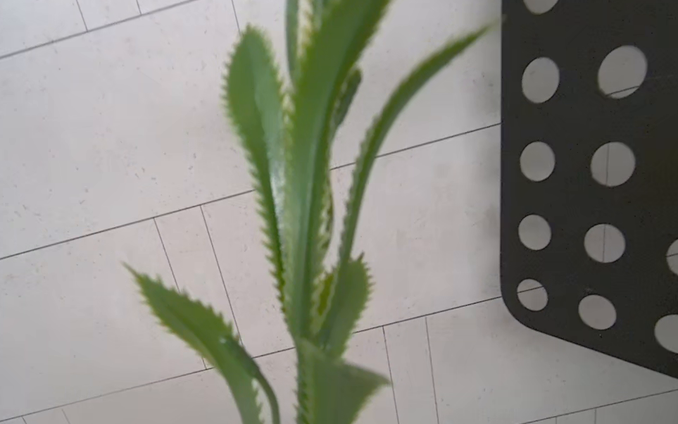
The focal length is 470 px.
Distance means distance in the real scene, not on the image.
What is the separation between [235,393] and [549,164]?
0.870 ft

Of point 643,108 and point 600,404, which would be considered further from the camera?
point 600,404

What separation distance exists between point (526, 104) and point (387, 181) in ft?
0.34

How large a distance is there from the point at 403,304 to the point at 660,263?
0.584 feet

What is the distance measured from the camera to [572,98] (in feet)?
0.93

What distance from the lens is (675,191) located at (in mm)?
256

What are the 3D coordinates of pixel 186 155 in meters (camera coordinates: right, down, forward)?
(-0.110, -0.035, 0.345)

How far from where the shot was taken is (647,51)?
25.4 centimetres

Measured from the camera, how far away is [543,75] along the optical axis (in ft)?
0.96

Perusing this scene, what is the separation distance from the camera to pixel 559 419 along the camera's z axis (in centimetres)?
43.8

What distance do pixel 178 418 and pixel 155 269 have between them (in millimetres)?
133

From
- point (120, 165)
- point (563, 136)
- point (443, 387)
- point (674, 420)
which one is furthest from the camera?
point (674, 420)

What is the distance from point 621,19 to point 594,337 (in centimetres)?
16.8

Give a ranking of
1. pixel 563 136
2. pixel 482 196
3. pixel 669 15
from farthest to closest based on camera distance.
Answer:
pixel 482 196 > pixel 563 136 > pixel 669 15

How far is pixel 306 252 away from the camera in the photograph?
84 mm

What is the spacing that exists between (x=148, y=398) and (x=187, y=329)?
0.35 metres

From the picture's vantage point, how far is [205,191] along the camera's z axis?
35.2 cm

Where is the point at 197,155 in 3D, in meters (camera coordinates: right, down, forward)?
(-0.103, -0.035, 0.346)

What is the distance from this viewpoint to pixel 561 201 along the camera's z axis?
302 millimetres

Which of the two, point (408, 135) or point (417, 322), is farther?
point (417, 322)

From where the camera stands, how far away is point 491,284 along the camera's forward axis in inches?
15.57

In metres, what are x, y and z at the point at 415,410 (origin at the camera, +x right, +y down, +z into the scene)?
(0.070, 0.171, 0.417)

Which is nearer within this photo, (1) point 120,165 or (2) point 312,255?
(2) point 312,255
